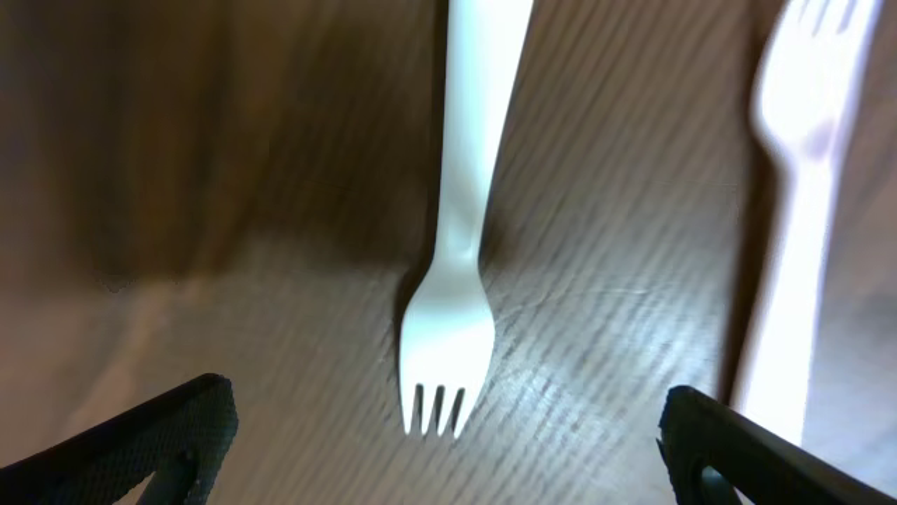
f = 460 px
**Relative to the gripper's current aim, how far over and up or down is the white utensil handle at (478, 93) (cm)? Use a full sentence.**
Pointing the fingers straight at the white utensil handle at (478, 93) calls for a shift of 0.9 cm to the right and 5.9 cm up.

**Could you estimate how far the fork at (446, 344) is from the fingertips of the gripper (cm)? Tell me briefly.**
Distance from the fingertips to the fork at (446, 344): 3.4 cm.

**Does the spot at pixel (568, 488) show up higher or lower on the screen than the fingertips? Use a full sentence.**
The spot at pixel (568, 488) is lower in the camera image.

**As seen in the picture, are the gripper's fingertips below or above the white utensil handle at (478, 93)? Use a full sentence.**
In the picture, the gripper's fingertips are below the white utensil handle at (478, 93).

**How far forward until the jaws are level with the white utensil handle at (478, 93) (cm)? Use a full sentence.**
The remaining forward travel before the fingers are even with the white utensil handle at (478, 93) is 5.6 cm.

